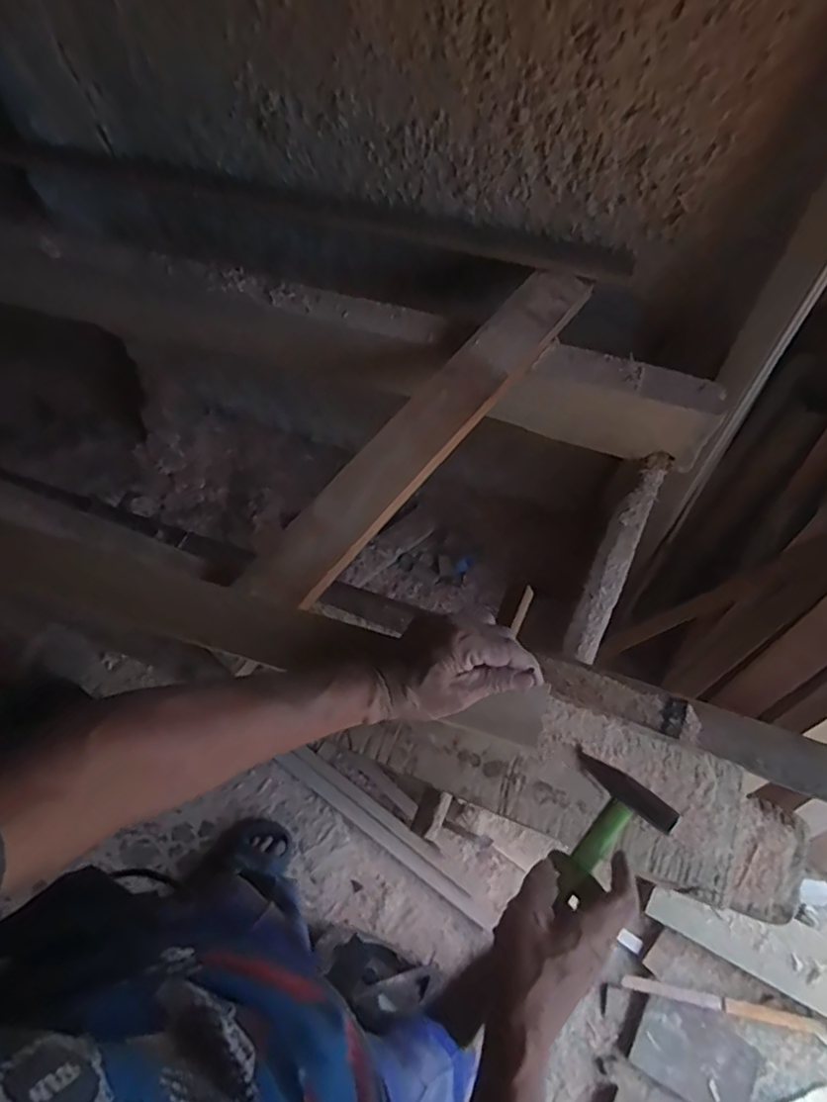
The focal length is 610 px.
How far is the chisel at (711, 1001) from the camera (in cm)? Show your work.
Opposite edges: (621, 981), (826, 1029)
Actual span ≈ 37.9 cm
Span in the image = √((826 - 621)² + (1029 - 981)²) = 211 px
Distance = focal length × actual span / span in the image = 610 × 37.9 / 211 = 109.6 cm
